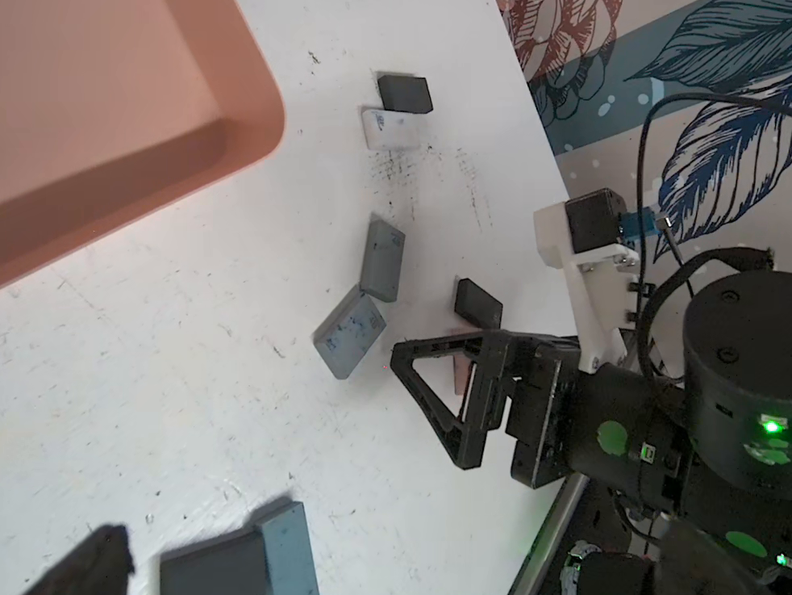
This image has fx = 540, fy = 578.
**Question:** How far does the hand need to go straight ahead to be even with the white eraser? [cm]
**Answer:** 30.4 cm

